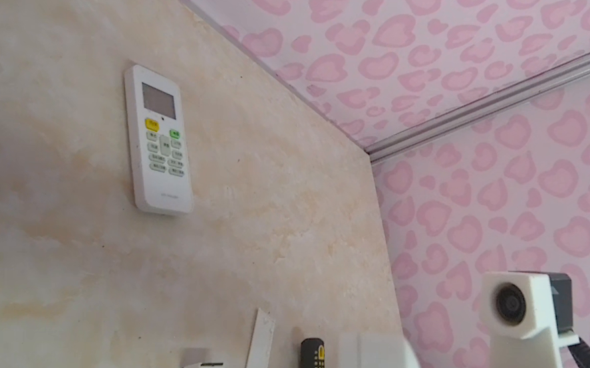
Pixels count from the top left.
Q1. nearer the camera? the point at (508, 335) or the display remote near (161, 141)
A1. the point at (508, 335)

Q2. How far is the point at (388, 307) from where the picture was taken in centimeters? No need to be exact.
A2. roughly 81cm

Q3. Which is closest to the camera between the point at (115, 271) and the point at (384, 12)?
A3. the point at (115, 271)

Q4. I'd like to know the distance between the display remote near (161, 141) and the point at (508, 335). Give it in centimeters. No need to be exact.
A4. roughly 34cm

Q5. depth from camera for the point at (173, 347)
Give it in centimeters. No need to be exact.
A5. roughly 40cm

